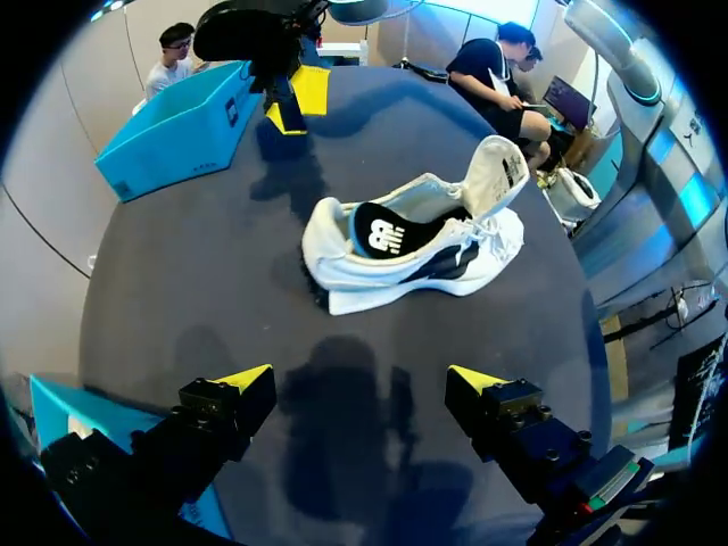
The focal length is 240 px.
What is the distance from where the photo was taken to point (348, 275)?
20.4cm

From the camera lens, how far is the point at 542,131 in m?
0.78

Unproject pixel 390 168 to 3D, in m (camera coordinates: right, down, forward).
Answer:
(0.048, -0.182, 0.370)

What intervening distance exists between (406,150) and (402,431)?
44.2 cm

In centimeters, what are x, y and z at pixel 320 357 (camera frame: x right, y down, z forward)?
(-4.4, 8.3, 24.0)

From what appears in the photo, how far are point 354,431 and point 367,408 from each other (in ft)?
0.09

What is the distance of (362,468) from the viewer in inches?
7.51

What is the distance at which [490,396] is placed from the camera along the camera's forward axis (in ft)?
0.23

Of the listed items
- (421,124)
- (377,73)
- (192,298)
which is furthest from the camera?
(377,73)

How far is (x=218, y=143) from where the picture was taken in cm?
30.8

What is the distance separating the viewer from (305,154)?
375 mm

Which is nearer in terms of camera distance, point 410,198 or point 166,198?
point 410,198

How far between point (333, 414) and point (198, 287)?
227 mm

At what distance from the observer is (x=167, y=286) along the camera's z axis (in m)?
0.26

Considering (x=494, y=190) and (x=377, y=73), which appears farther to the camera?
(x=377, y=73)

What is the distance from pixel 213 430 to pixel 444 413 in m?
0.24

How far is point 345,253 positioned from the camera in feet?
0.60

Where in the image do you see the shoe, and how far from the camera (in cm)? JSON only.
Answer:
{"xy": [410, 241], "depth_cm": 23.3}
